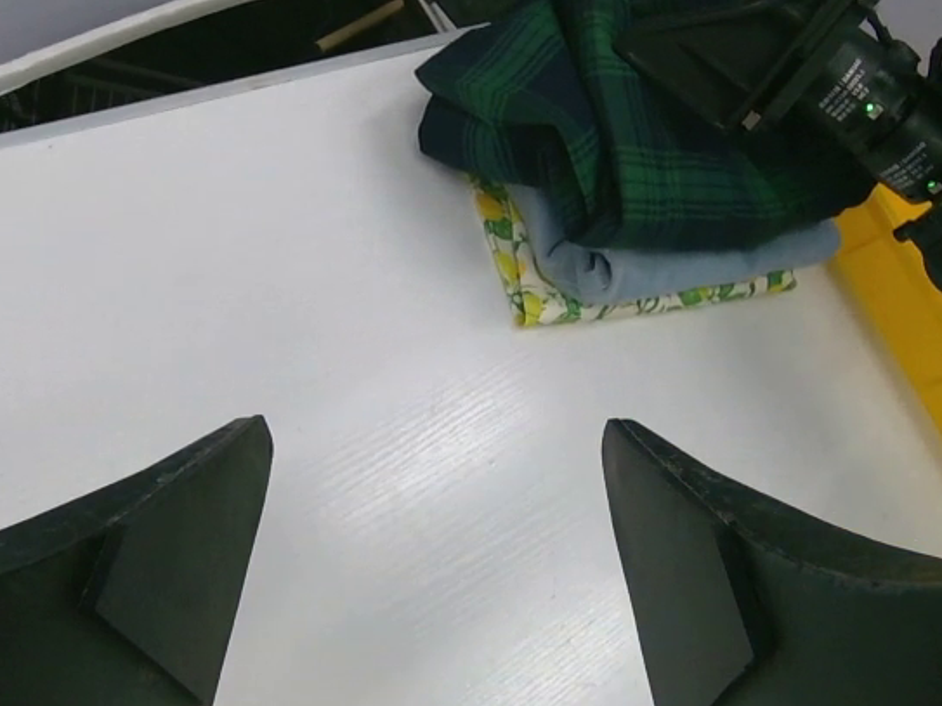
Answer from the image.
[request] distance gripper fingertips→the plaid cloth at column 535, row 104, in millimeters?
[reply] 263 millimeters
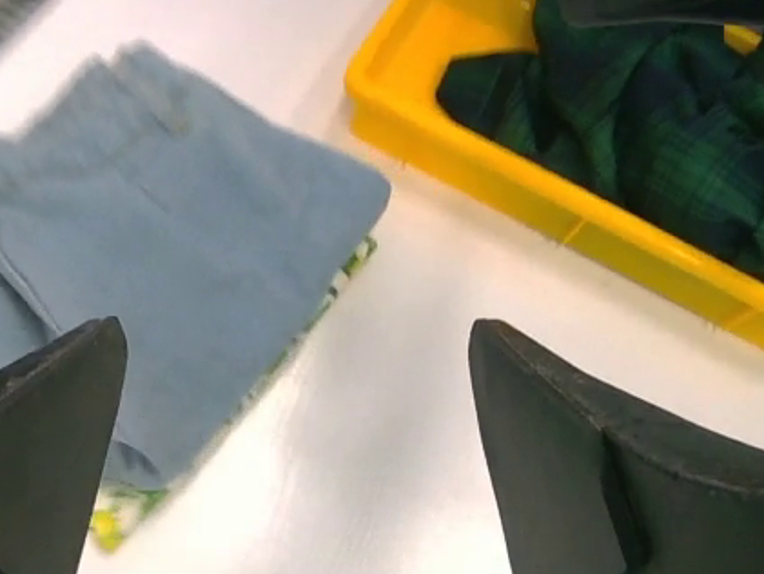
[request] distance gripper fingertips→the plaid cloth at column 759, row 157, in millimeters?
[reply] 402 millimeters
